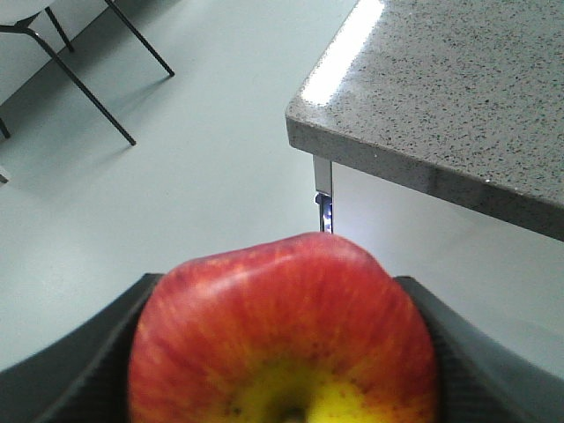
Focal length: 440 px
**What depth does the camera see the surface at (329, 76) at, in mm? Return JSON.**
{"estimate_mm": 381}

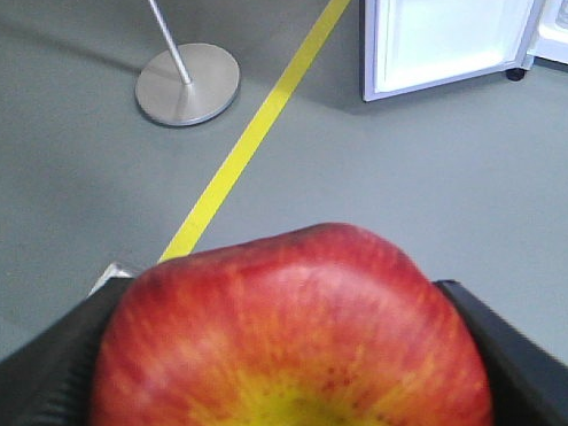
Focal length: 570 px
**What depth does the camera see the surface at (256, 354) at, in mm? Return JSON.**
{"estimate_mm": 89}

